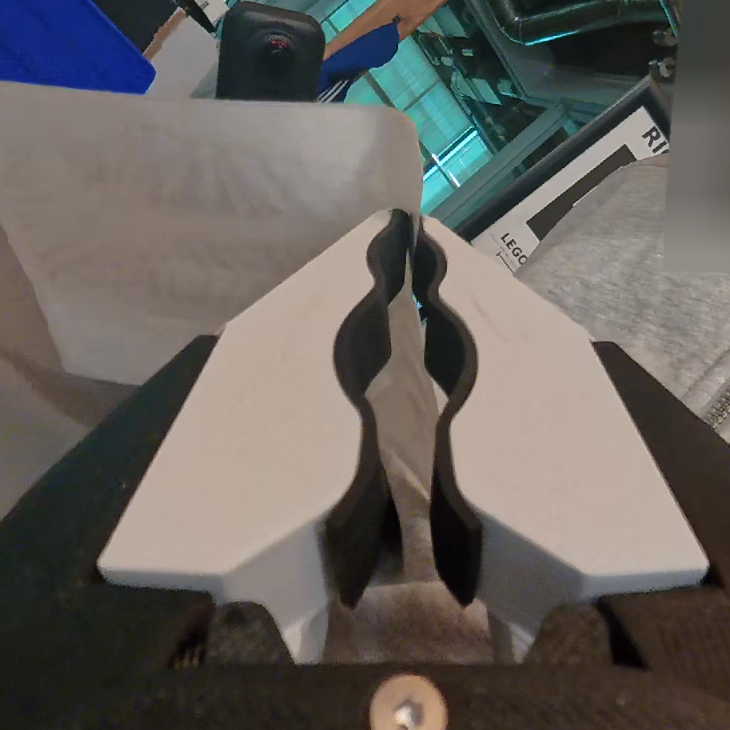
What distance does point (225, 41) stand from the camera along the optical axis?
26.6cm

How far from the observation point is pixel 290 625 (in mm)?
76

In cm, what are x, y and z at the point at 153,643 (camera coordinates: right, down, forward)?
(-1.8, 2.4, 6.5)

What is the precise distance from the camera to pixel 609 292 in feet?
0.93

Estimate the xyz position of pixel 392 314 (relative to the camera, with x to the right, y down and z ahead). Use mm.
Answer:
(7, -13, 144)

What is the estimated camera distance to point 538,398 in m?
0.09

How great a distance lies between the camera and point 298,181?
0.14 m

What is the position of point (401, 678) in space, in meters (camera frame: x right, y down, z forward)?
(0.004, 0.025, 0.057)

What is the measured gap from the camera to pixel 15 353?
0.26m

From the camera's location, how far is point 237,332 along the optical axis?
99 millimetres

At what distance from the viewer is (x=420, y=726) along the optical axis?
5.7 centimetres

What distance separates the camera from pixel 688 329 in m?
0.24
